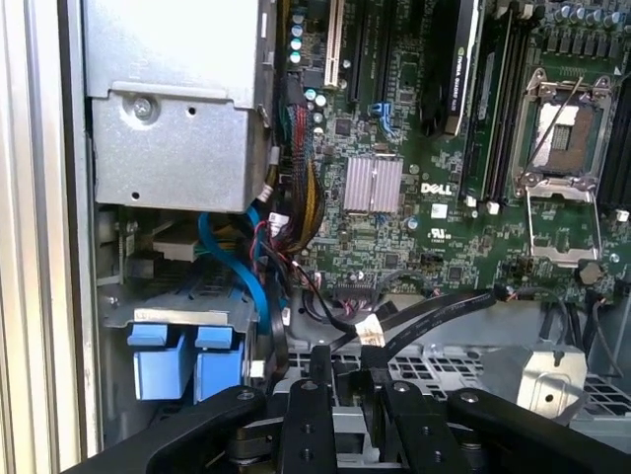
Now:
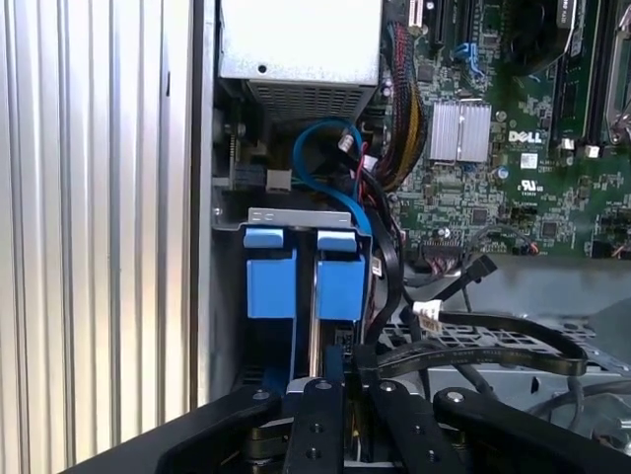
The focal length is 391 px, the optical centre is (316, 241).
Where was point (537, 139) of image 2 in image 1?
[448, 191]
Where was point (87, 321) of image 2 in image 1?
[19, 348]
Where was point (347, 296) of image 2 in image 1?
[226, 382]
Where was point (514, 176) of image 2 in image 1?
[424, 224]
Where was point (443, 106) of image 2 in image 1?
[357, 160]
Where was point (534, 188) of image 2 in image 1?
[443, 235]
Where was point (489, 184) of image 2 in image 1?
[401, 231]
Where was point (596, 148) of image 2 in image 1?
[497, 205]
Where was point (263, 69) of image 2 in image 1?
[137, 195]
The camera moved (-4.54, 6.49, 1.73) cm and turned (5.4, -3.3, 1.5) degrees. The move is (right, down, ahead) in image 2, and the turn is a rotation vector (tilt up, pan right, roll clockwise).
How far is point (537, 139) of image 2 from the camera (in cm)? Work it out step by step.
Same point in image 1: (448, 191)
Lens distortion: small
Corrected for the turn = (448, 191) rotated by (-5.4, 3.3, -1.5) degrees = (472, 224)
Shift in y = 224 - 139 = 85 px
Pixels from centre = 224 - 241 = -17 px
Depth = (focal length × move down - pixels from centre × move ahead) / shift = (391 × 6.49 - (-17) × 1.73) / 85 = (2537.59 - (-29.41)) / 85 = 2567 / 85 = 30.2 cm
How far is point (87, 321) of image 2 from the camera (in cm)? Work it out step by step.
Same point in image 1: (19, 348)
Lens distortion: small
Corrected for the turn = (19, 348) rotated by (-5.4, 3.3, -1.5) degrees = (48, 391)
Shift in y = 391 - 321 = 70 px
Pixels from centre = 391 - 241 = 150 px
Depth = (focal length × move down - pixels from centre × move ahead) / shift = (391 × 6.49 - 150 × 1.73) / 70 = (2537.59 - 259.5) / 70 = 2278.09 / 70 = 32.5 cm
